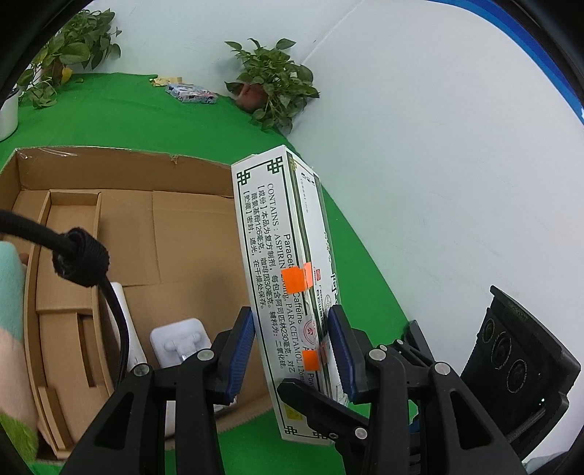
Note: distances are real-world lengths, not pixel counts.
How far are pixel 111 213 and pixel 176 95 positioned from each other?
604 millimetres

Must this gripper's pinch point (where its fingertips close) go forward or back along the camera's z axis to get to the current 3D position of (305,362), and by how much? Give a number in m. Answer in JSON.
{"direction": "back", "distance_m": 0.020}

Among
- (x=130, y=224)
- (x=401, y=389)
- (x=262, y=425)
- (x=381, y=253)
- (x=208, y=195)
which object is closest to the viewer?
(x=401, y=389)

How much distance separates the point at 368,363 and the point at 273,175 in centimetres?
10.2

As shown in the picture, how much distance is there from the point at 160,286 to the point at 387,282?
1.926ft

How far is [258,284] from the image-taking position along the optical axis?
0.122m

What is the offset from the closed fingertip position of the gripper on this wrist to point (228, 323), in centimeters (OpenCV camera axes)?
(-8.8, 6.1, 16.2)

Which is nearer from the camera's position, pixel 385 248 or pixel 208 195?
pixel 208 195

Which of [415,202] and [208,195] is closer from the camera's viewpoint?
[208,195]

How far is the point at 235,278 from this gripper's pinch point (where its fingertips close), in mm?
229

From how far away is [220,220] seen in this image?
38.9 centimetres

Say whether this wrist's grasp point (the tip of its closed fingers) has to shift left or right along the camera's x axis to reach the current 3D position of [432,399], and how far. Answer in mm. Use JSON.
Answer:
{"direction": "right", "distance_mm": 51}

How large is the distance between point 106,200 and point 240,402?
35.8cm

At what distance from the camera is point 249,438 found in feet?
0.686

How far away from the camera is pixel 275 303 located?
11.8 cm

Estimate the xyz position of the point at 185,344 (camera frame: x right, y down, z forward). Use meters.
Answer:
(-0.122, 0.103, 0.221)

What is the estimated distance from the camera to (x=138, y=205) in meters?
0.297

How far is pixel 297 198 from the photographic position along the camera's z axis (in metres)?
0.115

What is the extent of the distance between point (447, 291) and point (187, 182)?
649 mm

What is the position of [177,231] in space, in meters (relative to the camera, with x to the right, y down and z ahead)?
(-0.181, -0.035, 0.320)

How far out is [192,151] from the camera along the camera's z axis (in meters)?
0.475

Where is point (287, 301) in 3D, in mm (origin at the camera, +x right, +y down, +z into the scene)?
(-3, 25, 115)

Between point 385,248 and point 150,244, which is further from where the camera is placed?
point 385,248

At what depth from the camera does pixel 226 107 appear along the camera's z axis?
76.4cm

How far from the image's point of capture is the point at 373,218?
650 millimetres

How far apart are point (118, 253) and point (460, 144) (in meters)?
0.775

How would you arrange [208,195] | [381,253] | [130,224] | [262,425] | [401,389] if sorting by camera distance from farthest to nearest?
[381,253] > [208,195] > [130,224] > [262,425] > [401,389]
